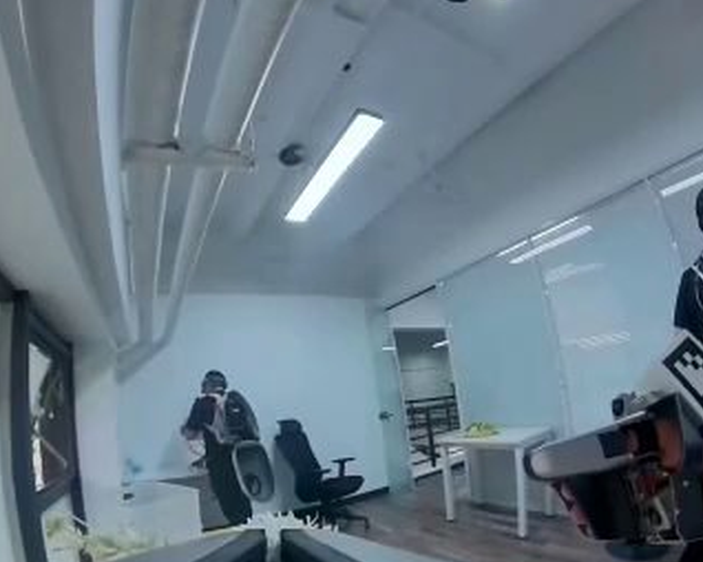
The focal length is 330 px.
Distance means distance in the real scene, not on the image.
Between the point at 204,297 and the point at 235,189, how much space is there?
1.046 meters

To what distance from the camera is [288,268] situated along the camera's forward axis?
3.618 meters

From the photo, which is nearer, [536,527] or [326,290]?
[536,527]

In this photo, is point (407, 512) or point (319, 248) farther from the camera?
point (319, 248)

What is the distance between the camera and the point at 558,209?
2566 millimetres

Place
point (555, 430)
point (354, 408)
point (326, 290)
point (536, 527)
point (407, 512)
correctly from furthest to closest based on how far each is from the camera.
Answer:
point (326, 290) > point (354, 408) > point (407, 512) > point (555, 430) > point (536, 527)

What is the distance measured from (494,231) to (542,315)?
804 mm

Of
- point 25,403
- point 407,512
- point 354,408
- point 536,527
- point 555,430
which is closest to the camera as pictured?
point 25,403

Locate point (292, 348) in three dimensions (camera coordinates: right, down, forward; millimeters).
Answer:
(-565, 657, 3228)

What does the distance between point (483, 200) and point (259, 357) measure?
246.1cm

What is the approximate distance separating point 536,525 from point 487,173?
9.300 ft

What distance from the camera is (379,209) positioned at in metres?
3.791

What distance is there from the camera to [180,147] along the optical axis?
903mm

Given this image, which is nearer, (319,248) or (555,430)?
(555,430)

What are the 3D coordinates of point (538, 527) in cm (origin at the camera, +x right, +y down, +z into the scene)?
(151.7, 169.4, 201.6)

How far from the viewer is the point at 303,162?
2.759 meters

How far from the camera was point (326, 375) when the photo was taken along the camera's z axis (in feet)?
10.782

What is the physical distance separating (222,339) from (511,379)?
2.590 metres

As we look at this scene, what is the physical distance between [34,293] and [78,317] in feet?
1.136

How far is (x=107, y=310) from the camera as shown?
1.760 metres

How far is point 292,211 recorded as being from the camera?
2656 mm

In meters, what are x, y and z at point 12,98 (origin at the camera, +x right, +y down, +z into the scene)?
(-0.543, -0.370, 0.385)

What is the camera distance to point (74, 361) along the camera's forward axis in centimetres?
149.3
